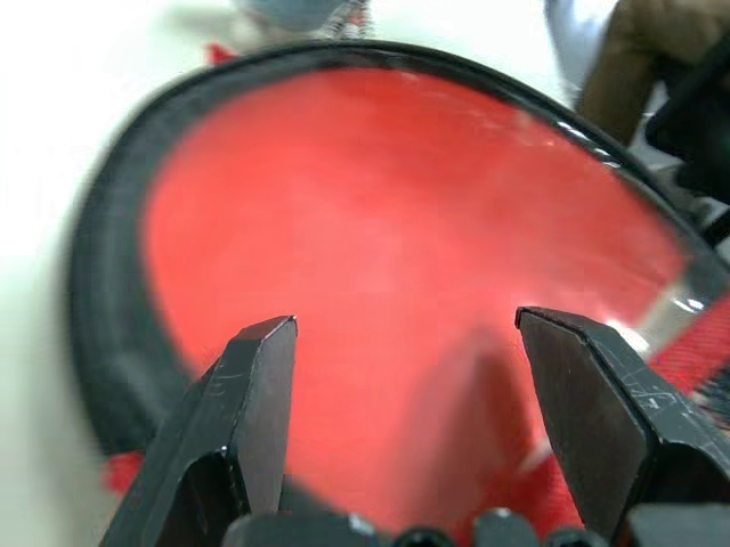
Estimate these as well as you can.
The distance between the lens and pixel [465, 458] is 4.2 inches.
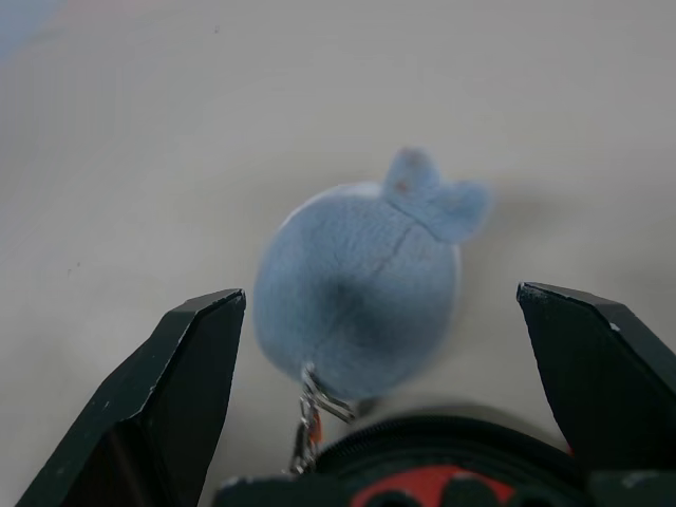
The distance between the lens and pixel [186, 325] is 2.9 inches.
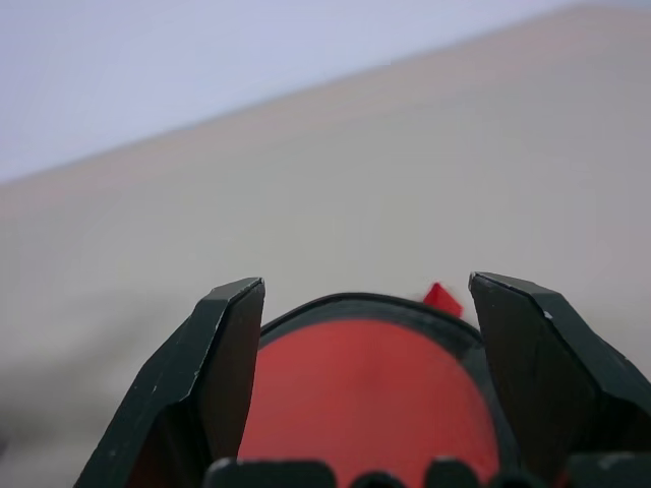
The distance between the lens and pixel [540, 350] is 2.8 inches.
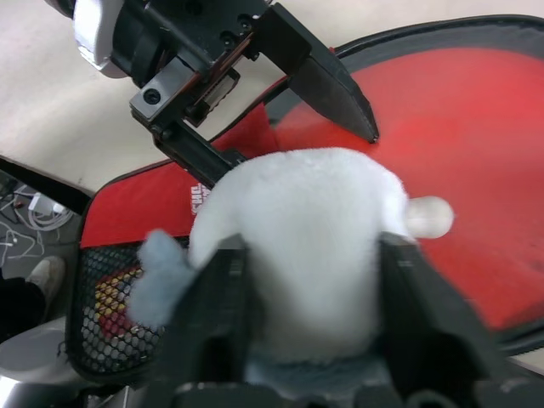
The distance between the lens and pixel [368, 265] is 3.2 inches.
